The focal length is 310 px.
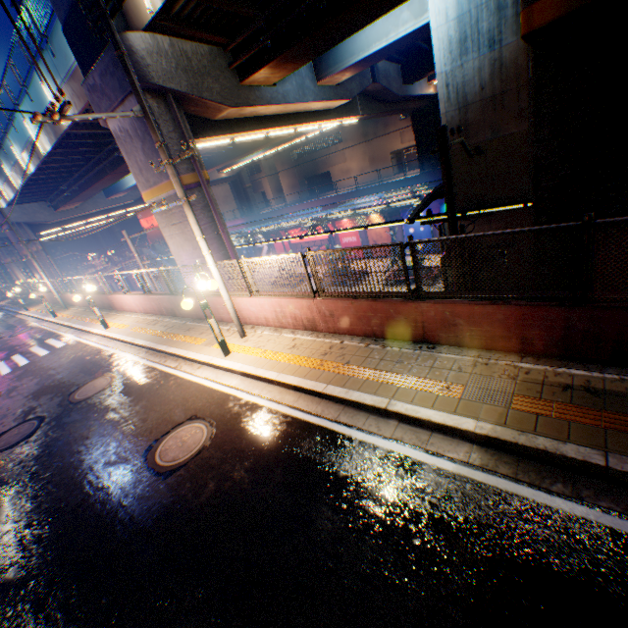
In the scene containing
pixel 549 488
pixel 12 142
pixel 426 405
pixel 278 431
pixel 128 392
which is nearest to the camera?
pixel 549 488

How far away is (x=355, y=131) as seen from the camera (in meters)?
48.7

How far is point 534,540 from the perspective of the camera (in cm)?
332

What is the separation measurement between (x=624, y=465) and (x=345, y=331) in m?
5.24

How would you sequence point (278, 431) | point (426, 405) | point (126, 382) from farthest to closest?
1. point (126, 382)
2. point (278, 431)
3. point (426, 405)

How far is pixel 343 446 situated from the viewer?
5.12m

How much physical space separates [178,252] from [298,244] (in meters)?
25.8

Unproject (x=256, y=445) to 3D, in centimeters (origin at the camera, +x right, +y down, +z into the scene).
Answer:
(-104, 240, 570)

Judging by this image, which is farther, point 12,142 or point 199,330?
point 12,142

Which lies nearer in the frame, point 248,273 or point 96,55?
point 248,273

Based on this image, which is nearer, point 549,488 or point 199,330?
point 549,488

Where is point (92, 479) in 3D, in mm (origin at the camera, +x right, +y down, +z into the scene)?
(-4338, 3242, 6156)

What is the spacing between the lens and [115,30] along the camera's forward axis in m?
6.68

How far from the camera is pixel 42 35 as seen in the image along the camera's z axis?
1309 centimetres

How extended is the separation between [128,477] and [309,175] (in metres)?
58.7

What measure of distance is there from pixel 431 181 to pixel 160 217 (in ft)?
72.6

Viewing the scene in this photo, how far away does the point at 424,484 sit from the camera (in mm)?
4188

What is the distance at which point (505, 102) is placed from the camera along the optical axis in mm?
12414

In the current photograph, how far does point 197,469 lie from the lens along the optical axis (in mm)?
5594

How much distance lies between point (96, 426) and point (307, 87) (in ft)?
56.1

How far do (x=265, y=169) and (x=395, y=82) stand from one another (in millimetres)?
44420

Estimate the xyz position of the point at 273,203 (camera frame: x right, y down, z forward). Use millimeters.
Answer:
(-8462, -22939, 65250)

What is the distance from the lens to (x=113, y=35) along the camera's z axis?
6.67 m
